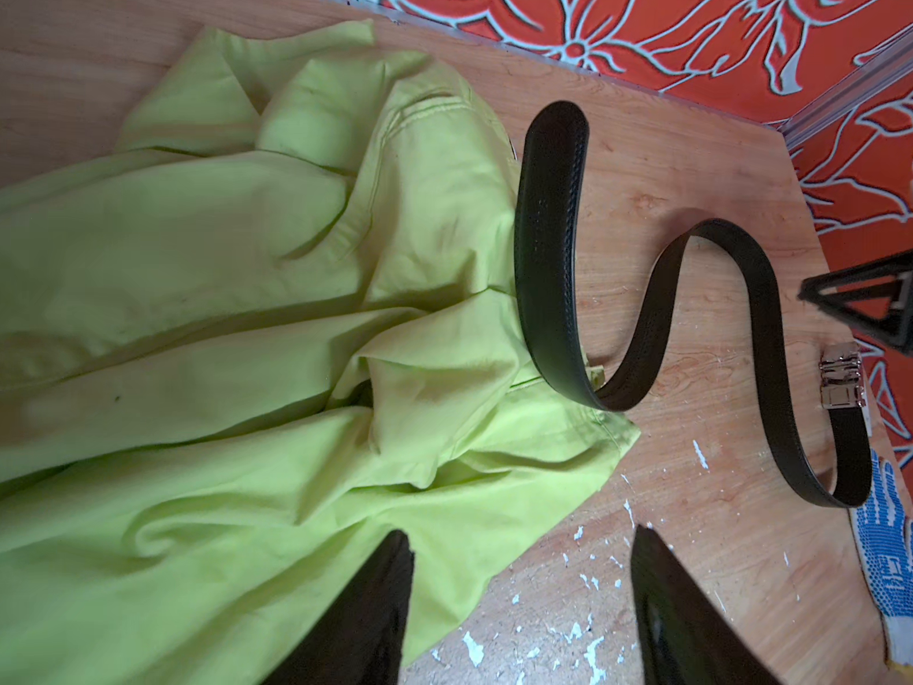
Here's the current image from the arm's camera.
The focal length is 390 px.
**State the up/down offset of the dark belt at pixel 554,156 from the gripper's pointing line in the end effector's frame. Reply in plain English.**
In the gripper's own frame, the dark belt at pixel 554,156's up/down displacement from the approach line is 7.4 centimeters up.

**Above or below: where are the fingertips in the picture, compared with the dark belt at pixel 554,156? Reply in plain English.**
In the picture, the fingertips are below the dark belt at pixel 554,156.

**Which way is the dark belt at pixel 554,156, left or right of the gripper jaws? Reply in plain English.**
To line up with the dark belt at pixel 554,156, the gripper must shift right.

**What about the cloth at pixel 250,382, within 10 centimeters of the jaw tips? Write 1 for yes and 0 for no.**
0

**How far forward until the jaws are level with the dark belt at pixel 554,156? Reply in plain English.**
The dark belt at pixel 554,156 lies ahead of the gripper tips, along the gripper axis, by 12.5 centimeters.

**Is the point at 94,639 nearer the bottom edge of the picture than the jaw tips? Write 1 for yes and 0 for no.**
1.

